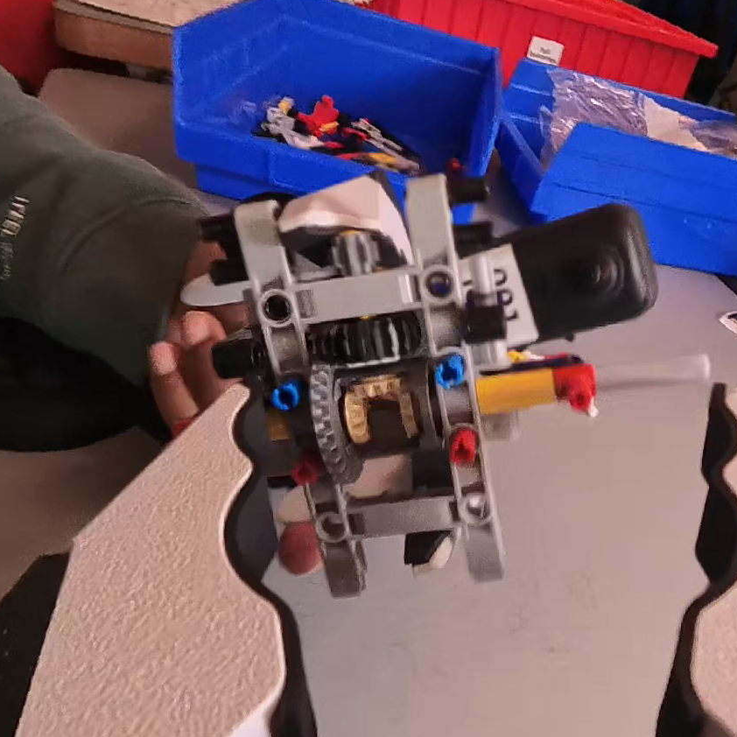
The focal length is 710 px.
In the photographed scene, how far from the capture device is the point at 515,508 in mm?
316

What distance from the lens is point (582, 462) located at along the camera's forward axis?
35.4 centimetres

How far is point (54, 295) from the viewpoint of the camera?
327mm

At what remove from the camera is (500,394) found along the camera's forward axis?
14.2 centimetres

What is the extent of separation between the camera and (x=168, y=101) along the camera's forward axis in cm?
71.2

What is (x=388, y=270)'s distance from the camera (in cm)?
14.0
